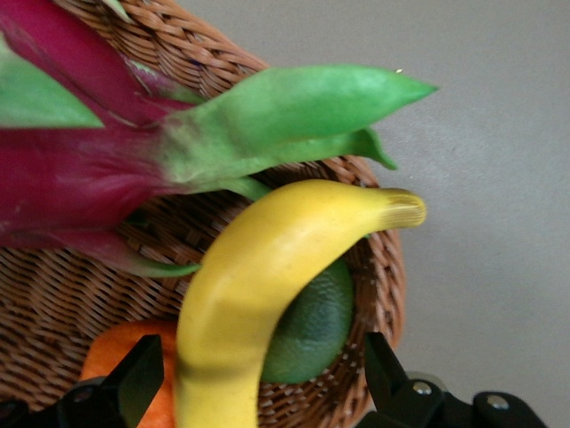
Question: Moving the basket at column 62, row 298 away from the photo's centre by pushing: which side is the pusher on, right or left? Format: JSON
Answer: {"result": "right"}

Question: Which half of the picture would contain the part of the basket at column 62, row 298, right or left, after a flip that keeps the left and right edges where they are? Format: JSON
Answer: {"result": "left"}

